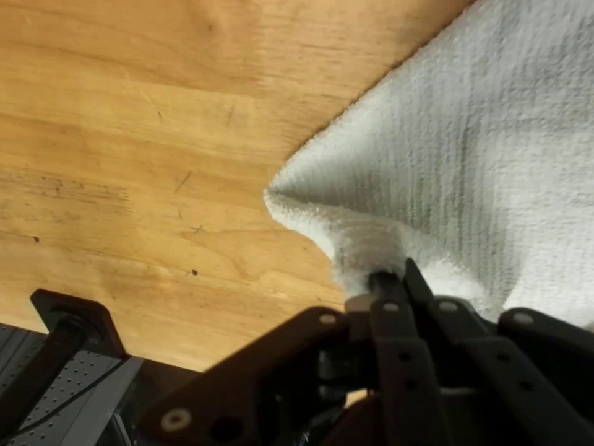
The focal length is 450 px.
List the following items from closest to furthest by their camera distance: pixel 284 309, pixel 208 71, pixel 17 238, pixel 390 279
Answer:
pixel 390 279
pixel 208 71
pixel 284 309
pixel 17 238

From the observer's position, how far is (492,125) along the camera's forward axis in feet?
0.662

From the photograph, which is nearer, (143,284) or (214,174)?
(214,174)

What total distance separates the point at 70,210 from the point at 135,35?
159 mm

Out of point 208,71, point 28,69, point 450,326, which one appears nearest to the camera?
point 450,326

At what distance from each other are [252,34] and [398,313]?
0.506 feet

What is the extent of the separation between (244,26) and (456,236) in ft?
0.494

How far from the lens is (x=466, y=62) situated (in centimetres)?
18.9

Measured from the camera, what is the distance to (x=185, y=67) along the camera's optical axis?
23.8cm

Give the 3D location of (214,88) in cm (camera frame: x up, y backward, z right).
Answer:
(7.1, -24.1, -4.3)

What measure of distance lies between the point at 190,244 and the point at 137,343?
171 millimetres

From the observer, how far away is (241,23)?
0.214 meters

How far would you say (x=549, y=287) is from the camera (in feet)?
0.797

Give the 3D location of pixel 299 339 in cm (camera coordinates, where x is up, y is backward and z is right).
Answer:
(-2.8, -11.0, 0.1)

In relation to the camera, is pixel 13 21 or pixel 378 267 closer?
pixel 378 267

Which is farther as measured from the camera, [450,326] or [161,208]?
[161,208]

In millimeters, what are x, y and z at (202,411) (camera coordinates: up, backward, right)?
(-36, -87, -18)

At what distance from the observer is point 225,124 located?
25.3 cm

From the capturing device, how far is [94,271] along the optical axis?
1.249 ft

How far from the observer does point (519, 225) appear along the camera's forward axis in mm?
227

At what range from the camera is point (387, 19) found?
0.194 metres

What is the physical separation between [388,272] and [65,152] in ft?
0.793

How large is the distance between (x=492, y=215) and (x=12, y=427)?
0.354m
